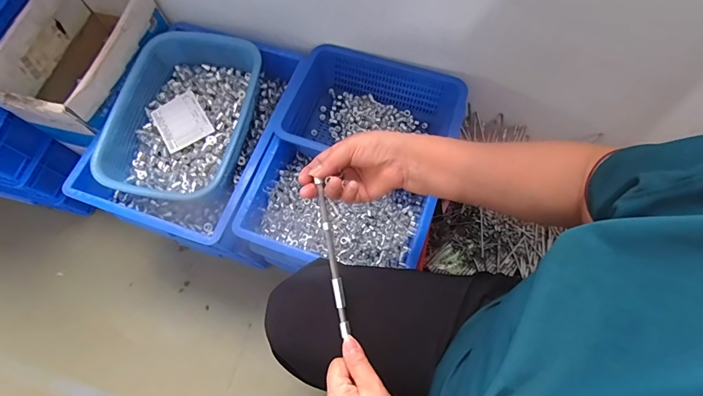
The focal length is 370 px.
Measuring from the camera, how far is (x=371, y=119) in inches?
29.92

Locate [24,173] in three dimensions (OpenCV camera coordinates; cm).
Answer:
(-68.8, -5.2, 78.7)

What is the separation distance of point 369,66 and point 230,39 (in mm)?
283

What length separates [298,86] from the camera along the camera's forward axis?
72.8 cm

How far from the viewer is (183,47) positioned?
2.513 feet

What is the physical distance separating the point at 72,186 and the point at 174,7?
1.350 feet

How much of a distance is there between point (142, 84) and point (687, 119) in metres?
1.009

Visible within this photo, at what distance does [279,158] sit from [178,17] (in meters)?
0.384

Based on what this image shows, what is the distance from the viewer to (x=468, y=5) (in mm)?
597

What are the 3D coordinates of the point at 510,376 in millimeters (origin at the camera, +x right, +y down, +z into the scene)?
(95, 106, 222)

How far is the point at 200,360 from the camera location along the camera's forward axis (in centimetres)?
83.2

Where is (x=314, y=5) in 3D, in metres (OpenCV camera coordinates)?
(-0.069, -0.361, 0.701)

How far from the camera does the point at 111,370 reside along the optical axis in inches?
32.35

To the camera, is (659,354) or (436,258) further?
(436,258)

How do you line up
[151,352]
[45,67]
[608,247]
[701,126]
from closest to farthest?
[608,247] < [701,126] < [45,67] < [151,352]

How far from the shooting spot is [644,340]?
0.179m

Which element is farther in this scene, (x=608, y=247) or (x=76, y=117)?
(x=76, y=117)

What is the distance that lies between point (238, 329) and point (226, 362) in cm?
7.2

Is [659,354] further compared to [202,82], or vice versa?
[202,82]

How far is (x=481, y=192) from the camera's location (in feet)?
1.332

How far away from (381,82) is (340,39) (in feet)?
0.393

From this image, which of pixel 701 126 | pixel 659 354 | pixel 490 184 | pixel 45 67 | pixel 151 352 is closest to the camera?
pixel 659 354

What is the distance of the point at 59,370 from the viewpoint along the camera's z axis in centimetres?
80.8
